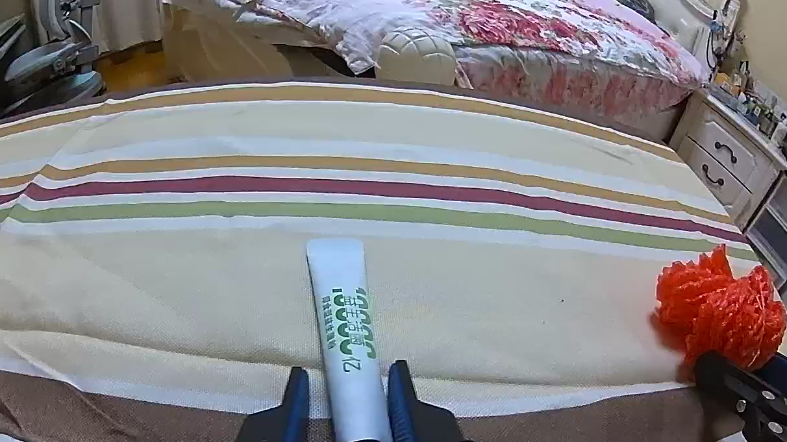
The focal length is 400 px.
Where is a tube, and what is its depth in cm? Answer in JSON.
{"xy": [350, 344], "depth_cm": 12.7}
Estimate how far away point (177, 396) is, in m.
0.122
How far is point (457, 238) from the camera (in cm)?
17.9
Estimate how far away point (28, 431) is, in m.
0.103
